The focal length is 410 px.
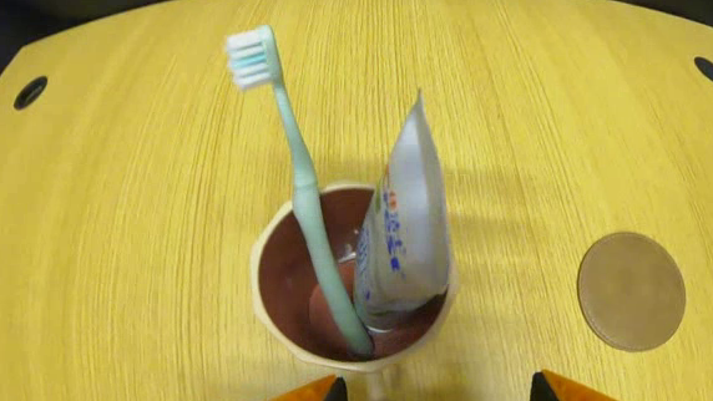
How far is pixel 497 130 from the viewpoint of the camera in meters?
0.279

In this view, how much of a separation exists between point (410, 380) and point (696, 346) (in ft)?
0.663

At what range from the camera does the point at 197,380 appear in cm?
20.5

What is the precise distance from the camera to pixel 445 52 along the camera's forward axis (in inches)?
13.05

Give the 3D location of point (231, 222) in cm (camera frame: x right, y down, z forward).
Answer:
(-8.4, 1.5, 25.6)

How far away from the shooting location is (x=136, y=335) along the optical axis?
0.219 metres

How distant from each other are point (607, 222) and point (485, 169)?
9.7 centimetres

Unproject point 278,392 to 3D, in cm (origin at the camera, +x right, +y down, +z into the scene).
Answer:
(-5.0, 12.1, 20.0)

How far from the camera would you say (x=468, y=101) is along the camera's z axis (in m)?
0.296

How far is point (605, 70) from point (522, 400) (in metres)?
0.337

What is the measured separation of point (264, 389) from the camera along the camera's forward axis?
0.201 metres

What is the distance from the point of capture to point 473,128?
0.922 feet

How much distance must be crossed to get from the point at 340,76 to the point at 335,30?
0.079 metres

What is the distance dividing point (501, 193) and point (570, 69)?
0.577 ft

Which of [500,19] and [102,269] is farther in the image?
[500,19]

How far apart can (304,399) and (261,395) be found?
0.305ft

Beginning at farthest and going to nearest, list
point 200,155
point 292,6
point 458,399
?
point 292,6 → point 200,155 → point 458,399

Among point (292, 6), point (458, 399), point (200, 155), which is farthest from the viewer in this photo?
point (292, 6)

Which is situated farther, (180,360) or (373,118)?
(373,118)

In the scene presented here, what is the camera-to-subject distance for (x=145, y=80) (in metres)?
0.337

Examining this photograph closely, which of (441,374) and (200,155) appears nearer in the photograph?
(441,374)

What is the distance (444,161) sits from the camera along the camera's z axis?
0.883 feet

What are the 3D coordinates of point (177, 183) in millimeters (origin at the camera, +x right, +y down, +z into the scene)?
(-133, -15, 273)
